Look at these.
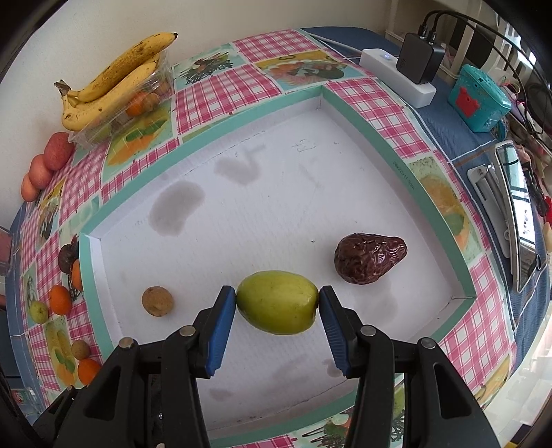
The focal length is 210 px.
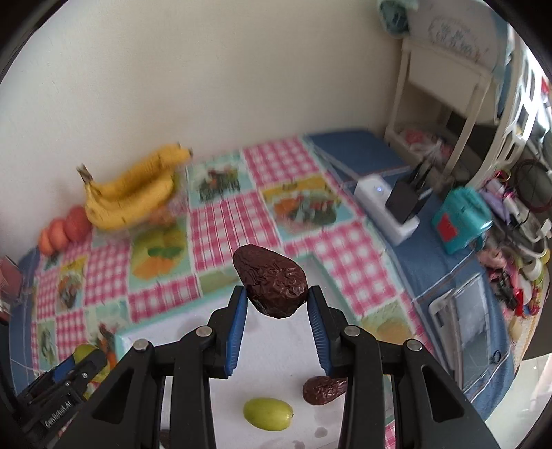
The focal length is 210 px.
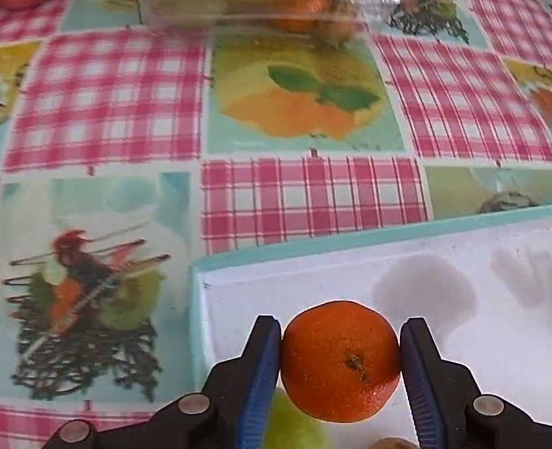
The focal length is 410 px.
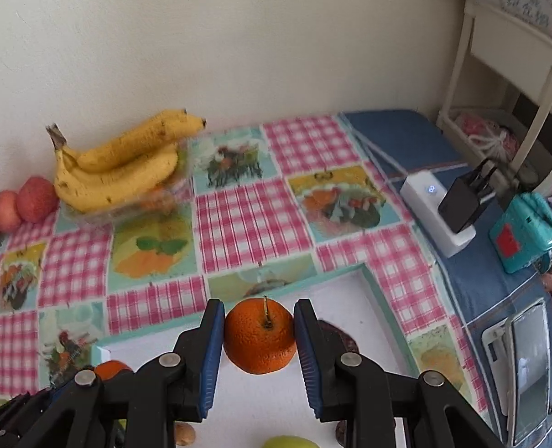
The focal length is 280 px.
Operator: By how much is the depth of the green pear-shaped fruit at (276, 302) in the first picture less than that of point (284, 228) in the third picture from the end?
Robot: 18.7 cm
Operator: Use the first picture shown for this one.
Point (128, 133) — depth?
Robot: 21.6 cm
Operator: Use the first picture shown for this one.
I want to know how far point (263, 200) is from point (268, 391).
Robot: 14.8 cm
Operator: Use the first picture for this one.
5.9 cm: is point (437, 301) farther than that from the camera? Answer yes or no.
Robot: yes
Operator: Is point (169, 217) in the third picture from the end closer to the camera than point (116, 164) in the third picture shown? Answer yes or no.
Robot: no
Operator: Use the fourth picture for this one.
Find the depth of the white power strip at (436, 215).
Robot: 30.1 cm
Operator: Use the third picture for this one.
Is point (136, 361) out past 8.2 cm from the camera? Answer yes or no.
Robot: yes
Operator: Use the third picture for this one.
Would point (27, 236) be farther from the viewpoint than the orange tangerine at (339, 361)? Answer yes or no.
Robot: yes
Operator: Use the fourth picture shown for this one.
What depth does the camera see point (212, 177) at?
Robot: 38.2 cm
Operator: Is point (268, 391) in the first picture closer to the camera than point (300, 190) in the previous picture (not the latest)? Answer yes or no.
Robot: yes
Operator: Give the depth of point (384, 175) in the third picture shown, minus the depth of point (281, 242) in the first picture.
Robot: 6.4 cm
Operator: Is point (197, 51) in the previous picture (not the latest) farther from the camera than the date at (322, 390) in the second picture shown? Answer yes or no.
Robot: yes
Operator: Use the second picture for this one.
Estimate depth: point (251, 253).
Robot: 12.8 cm
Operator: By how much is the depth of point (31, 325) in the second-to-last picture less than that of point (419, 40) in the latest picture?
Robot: 20.1 cm
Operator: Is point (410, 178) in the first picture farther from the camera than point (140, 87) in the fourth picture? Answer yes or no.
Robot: no
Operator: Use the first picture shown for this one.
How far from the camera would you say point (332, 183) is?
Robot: 16.3 cm
